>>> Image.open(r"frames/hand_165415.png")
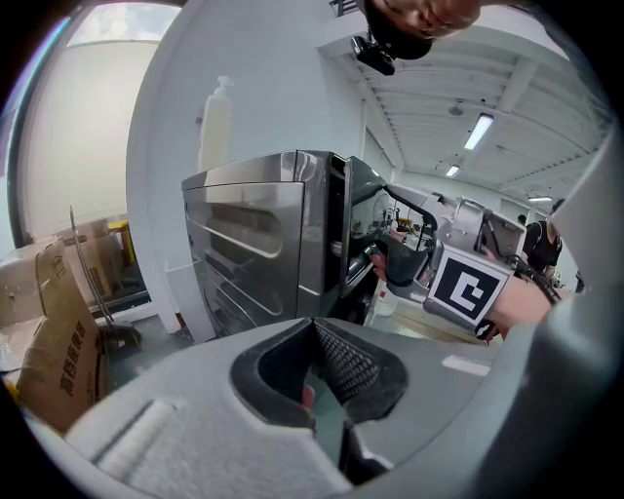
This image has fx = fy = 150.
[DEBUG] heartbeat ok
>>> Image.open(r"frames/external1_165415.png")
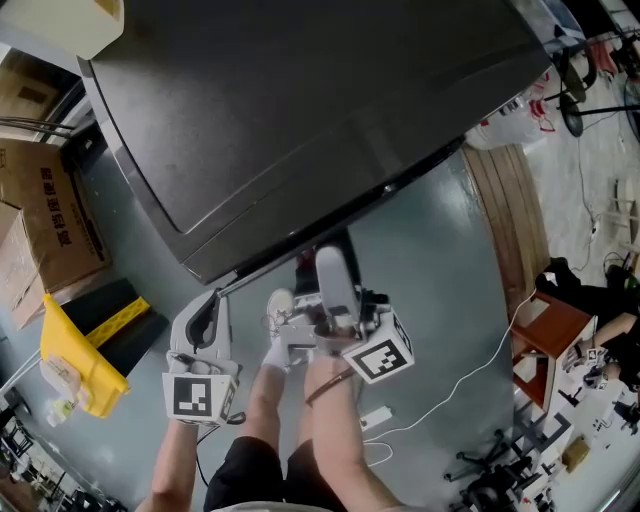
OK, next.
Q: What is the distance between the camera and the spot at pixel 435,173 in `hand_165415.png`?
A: 388.4 centimetres
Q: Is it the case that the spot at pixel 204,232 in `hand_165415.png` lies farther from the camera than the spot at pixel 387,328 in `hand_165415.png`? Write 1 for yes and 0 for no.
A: 0
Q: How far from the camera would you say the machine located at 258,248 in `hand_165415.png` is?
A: 17.8 centimetres
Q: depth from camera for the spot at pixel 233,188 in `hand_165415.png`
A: 18.3 centimetres
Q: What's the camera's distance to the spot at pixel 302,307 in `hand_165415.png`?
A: 16.1 centimetres
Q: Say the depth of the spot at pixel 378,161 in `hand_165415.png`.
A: 296.7 centimetres
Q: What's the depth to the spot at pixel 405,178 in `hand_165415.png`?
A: 456.8 centimetres
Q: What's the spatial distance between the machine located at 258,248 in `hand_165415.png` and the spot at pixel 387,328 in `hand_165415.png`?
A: 126.7 centimetres
